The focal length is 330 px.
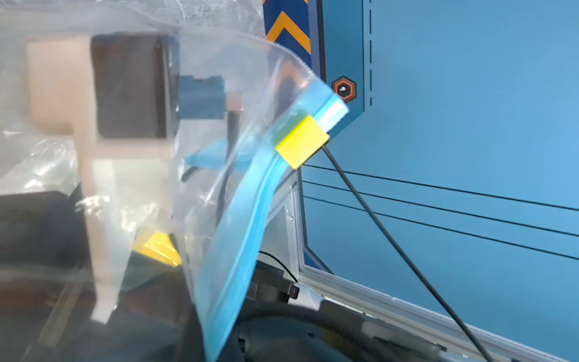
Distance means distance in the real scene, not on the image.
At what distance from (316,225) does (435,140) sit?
291 millimetres

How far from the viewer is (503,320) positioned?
2.288 ft

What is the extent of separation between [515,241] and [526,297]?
95 millimetres

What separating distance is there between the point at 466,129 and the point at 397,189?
14.5 cm

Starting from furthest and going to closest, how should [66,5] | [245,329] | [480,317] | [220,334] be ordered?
[480,317] > [66,5] > [245,329] > [220,334]

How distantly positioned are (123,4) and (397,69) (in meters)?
0.428

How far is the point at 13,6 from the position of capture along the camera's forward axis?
0.691ft

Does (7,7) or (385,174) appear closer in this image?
(7,7)

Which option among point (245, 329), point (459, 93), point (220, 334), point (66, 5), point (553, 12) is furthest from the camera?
point (459, 93)

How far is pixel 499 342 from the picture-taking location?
70.6 centimetres

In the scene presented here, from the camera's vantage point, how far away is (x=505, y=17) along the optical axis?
0.490 m

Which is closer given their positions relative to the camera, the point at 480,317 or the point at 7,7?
the point at 7,7

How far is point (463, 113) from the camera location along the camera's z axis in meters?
0.567

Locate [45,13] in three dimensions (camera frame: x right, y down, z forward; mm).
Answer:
(-205, -131, 230)

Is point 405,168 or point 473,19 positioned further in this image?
point 405,168

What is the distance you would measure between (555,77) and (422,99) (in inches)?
5.81

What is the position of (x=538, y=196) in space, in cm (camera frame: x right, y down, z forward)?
(34.1, 1.2, 58.4)

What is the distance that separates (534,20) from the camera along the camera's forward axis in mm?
482

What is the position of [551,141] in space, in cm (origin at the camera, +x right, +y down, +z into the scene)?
(33.8, -5.6, 54.4)

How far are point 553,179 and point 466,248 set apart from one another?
16.0 cm

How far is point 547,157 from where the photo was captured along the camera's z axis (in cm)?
55.5

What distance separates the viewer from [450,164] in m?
0.609

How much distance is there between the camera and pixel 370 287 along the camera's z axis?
791 mm
